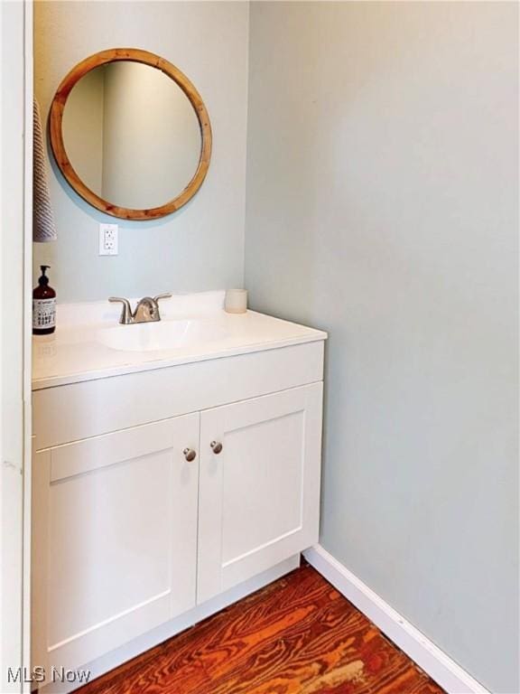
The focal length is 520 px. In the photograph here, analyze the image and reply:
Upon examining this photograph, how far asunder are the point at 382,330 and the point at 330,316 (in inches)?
9.1

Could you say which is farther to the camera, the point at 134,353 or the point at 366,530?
the point at 366,530

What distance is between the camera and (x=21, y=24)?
742 mm

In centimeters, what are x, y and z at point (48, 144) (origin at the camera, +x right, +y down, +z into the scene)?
(-66, -63, 160)

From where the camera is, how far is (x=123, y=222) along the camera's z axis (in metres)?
1.79

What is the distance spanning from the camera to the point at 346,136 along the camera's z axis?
162 centimetres

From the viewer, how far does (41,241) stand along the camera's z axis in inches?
55.3

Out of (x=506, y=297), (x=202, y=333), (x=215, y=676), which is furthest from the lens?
(x=202, y=333)

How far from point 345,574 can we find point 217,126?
1692mm

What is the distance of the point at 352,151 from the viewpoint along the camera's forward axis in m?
1.60

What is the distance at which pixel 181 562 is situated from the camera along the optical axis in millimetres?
1467

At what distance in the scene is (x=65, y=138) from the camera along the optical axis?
162cm

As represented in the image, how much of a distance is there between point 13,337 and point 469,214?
107 cm

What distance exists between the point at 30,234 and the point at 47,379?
1.50 feet

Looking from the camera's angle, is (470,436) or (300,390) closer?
(470,436)

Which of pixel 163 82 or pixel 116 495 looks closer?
pixel 116 495

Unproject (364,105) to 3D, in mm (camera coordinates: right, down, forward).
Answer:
(314, -727, 1550)

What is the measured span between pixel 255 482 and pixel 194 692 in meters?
0.58

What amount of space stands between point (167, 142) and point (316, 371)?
972 millimetres

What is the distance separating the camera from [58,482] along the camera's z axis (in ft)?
4.01

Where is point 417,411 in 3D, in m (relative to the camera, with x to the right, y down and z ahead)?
(0.45, 0.18, 1.46)

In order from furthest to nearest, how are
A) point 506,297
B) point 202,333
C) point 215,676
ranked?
1. point 202,333
2. point 215,676
3. point 506,297

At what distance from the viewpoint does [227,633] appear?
1.59m
